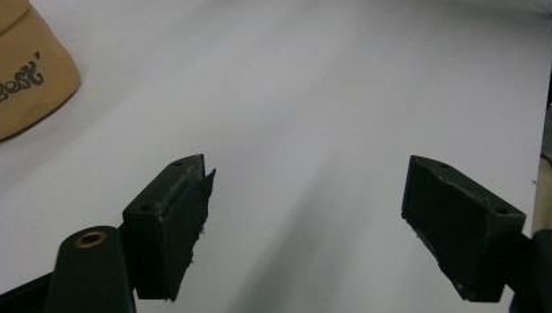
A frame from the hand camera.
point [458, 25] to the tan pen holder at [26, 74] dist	0.35 m
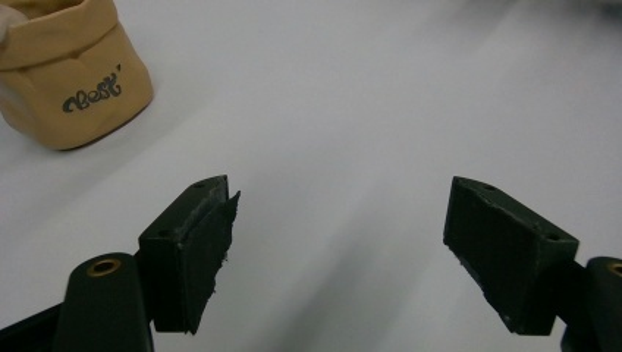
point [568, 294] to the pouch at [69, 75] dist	0.22 m
